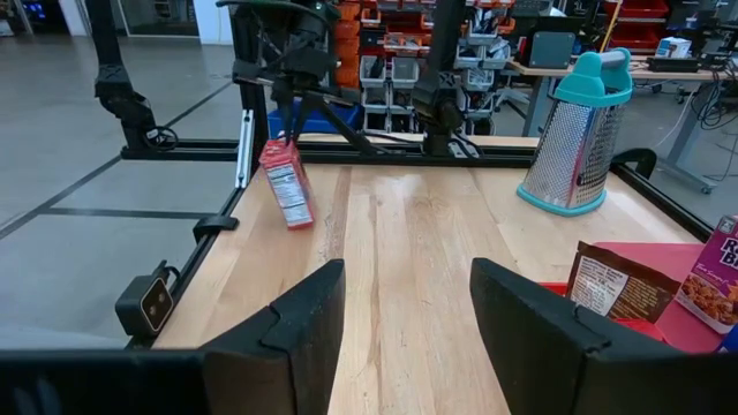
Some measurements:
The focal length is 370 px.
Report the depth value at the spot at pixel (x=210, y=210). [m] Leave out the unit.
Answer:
2.161
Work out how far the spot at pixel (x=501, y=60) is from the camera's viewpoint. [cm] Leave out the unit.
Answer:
214.6
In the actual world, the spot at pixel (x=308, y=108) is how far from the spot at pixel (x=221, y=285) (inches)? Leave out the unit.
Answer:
10.4
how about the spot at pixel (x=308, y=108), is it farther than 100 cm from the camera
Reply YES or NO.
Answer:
NO
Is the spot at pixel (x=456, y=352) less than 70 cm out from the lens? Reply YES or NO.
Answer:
YES
